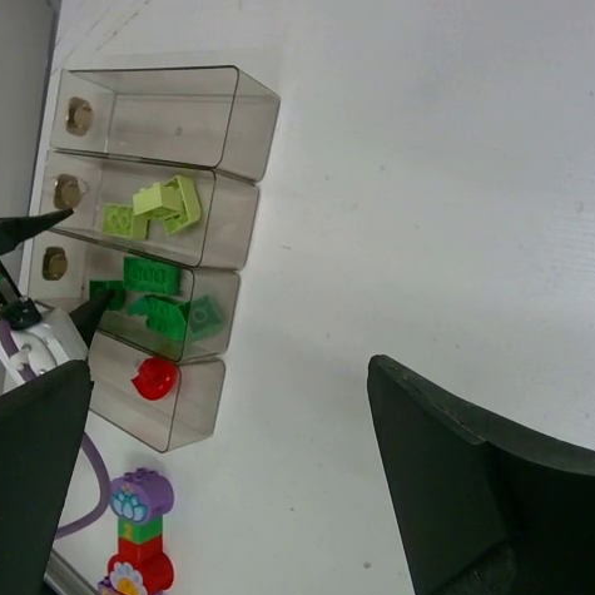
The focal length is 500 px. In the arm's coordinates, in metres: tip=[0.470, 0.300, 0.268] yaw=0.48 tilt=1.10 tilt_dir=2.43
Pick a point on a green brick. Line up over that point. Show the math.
Green brick: at (138, 532)
Where the gripper would land: (441, 358)
Error right in the image ~ -0.284 m
Error up in the image ~ -0.167 m
Image right, in the arm's axes = (cos(yaw), sin(yaw)) = (cos(0.48), sin(0.48)) = (0.887, 0.462)
Image up, in the arm's axes = (-sin(yaw), cos(yaw)) = (-0.462, 0.887)
Move = error right * image right + error up * image up = -0.284 * (0.887, 0.462) + (-0.167) * (-0.462, 0.887) = (-0.175, -0.279) m
Target = tip + move = (0.470, 0.300) + (-0.175, -0.279) = (0.295, 0.021) m
Distance to move = sqrt((-0.175)**2 + (-0.279)**2) = 0.329 m
Already lined up (within 0.02 m)? 0.329 >= 0.02, so no
